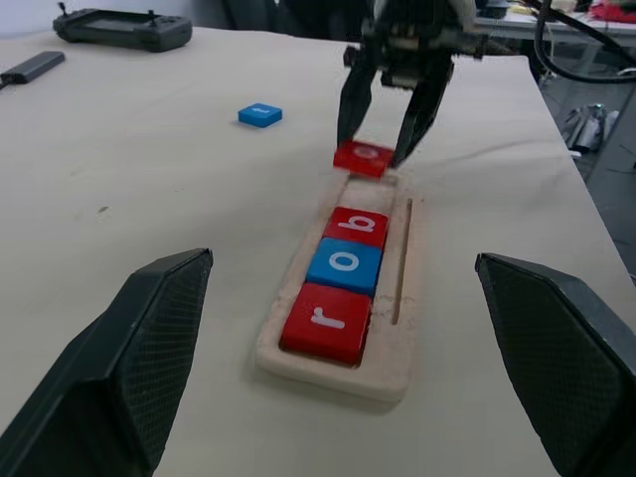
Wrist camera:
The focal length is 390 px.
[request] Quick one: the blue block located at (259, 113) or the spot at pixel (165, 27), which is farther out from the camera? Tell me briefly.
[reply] Farther: the spot at pixel (165, 27)
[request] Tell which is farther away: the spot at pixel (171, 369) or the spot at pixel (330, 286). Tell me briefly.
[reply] The farther one is the spot at pixel (330, 286).
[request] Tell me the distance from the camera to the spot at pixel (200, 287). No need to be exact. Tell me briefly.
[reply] Its depth is about 94 mm.
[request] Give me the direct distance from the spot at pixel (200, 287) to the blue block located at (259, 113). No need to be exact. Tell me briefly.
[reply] The distance is about 290 mm.
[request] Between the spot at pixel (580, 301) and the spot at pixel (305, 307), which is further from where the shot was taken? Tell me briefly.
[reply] The spot at pixel (305, 307) is more distant.
